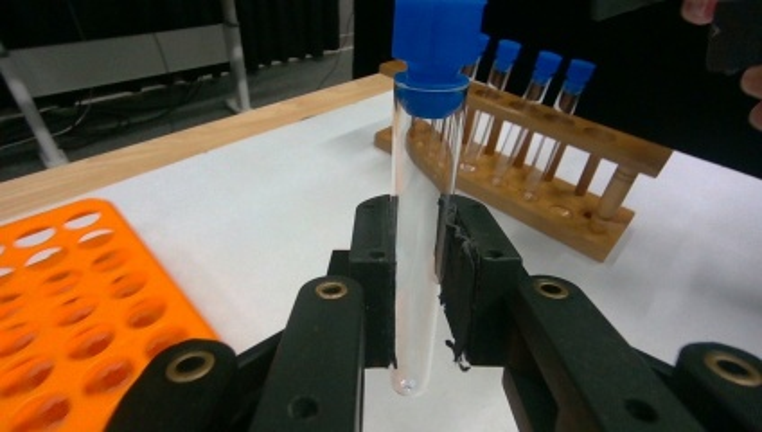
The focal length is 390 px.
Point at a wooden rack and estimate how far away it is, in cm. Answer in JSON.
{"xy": [583, 218], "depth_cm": 31.5}
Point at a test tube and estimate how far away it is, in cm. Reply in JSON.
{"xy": [498, 81], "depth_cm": 31.7}
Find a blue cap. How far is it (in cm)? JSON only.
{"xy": [509, 47], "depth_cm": 29.5}
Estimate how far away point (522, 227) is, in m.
0.323
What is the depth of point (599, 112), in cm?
87.8
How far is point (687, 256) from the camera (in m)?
0.310
